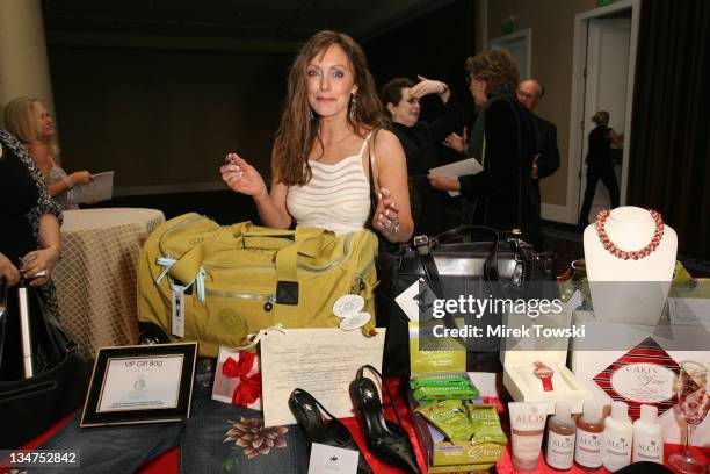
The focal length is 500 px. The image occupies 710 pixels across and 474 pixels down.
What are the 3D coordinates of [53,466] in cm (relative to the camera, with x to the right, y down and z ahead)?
(-53, 40, 88)

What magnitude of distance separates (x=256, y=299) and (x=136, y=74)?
37.2 feet

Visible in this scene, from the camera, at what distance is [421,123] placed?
8.45 feet

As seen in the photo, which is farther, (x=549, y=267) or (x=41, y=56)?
(x=41, y=56)

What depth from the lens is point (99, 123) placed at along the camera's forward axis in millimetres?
10734

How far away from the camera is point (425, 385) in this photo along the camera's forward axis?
0.95 metres

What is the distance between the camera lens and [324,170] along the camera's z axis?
1.53 metres

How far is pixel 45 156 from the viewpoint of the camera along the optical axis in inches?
117

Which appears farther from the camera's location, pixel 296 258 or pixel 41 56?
pixel 41 56

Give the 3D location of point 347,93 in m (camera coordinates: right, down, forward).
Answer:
(-0.02, -0.43, 1.52)

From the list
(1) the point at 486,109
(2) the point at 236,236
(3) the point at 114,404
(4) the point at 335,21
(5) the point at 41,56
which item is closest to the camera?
(3) the point at 114,404

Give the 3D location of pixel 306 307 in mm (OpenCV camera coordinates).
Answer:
(-101, 147, 1059)

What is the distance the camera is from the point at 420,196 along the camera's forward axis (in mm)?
2348

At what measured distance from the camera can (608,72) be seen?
5.51 m

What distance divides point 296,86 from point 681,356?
122cm

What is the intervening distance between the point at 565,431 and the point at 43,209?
160cm

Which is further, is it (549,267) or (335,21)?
(335,21)

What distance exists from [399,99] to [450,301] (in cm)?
169

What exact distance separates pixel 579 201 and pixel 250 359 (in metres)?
5.64

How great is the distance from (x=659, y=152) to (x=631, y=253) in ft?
13.9

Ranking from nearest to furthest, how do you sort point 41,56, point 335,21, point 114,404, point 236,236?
1. point 114,404
2. point 236,236
3. point 41,56
4. point 335,21

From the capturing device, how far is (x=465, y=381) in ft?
3.12

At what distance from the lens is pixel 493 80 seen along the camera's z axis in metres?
2.38
